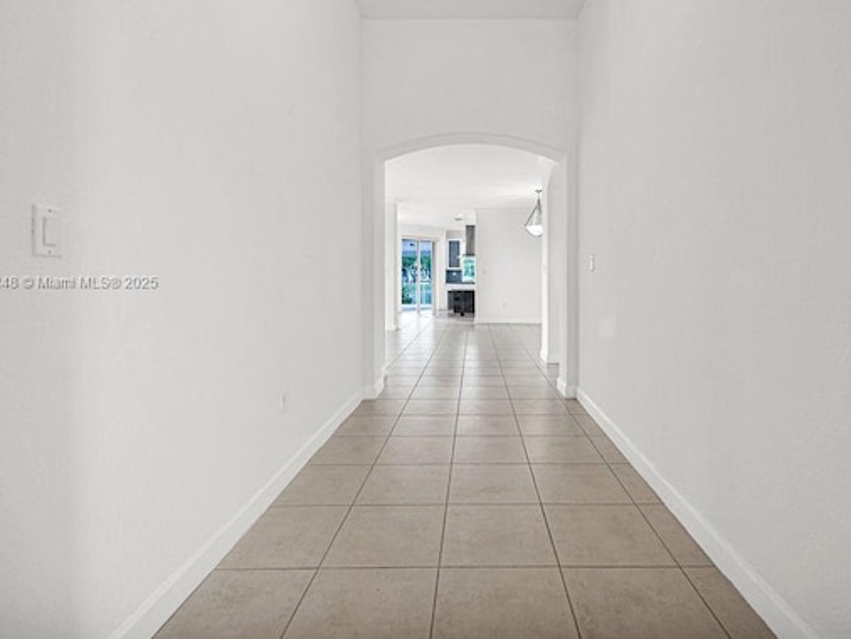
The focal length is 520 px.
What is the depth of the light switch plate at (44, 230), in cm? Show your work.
Endpoints: (45, 205), (45, 257)
Real span ≈ 11.4 cm
Apparent span = 257 − 205 = 52 px
Distance = focal length × real span / apparent span = 520 × 11.4 / 52 = 114.0 cm
